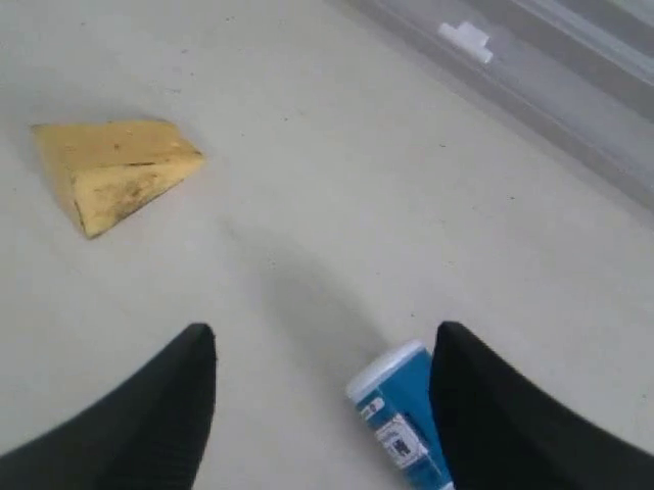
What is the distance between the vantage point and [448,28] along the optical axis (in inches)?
10.55

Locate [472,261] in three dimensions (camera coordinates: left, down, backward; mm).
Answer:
(-71, 19, -244)

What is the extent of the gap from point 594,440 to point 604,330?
0.599 ft

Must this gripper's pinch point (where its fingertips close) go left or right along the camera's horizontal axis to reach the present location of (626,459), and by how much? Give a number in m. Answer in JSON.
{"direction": "right", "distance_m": 0.039}

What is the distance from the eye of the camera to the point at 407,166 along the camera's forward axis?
267mm

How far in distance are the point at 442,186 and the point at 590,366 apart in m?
0.106

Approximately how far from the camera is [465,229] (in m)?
0.251

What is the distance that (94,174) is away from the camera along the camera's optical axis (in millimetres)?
214

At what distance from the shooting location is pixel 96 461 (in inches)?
2.54

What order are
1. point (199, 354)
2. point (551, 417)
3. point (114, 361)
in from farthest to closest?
point (114, 361) → point (199, 354) → point (551, 417)

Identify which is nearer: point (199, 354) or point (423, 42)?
point (199, 354)

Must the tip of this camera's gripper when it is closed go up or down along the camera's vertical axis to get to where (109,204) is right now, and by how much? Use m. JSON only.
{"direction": "up", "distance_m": 0.040}

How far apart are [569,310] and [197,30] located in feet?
0.842

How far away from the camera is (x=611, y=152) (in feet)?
0.835

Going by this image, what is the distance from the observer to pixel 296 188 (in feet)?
0.858

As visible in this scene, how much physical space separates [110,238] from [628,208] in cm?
25.8

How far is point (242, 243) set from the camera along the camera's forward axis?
24.9cm

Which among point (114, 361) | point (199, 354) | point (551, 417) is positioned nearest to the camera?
point (551, 417)

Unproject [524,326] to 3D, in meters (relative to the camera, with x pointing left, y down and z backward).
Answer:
(-0.091, 0.047, -0.231)

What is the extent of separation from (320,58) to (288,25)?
0.033 m

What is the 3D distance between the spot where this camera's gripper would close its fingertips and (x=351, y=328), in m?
0.113

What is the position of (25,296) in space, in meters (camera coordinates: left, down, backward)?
(0.139, 0.034, -0.236)

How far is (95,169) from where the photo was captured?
21.4cm

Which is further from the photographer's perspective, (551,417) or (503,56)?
(503,56)

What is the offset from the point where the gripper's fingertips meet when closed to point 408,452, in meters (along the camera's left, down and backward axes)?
(-0.030, 0.051, -0.062)

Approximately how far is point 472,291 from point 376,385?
0.077 metres
